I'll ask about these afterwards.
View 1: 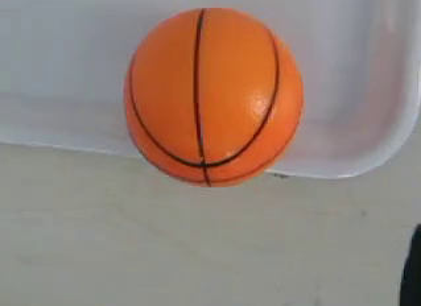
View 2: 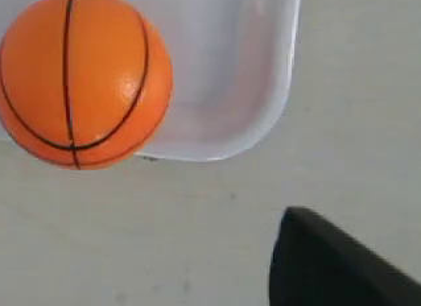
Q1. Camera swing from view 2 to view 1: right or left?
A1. left

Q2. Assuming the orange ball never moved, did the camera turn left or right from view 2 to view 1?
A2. left

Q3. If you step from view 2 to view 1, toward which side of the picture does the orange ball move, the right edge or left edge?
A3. right edge

